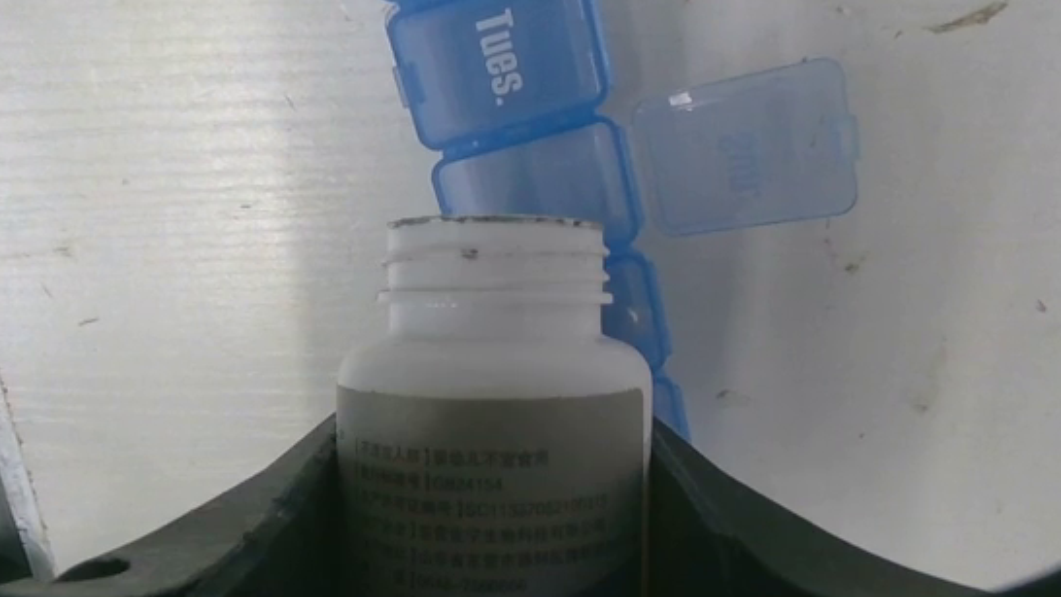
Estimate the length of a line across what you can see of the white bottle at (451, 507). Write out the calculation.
True size ≈ 4.4 cm
Endpoints: (346, 507), (644, 507)
Size in pixels = 644 − 346 = 298 px
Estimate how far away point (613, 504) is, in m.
0.11
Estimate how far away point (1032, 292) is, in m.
0.18
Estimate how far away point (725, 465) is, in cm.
19.6
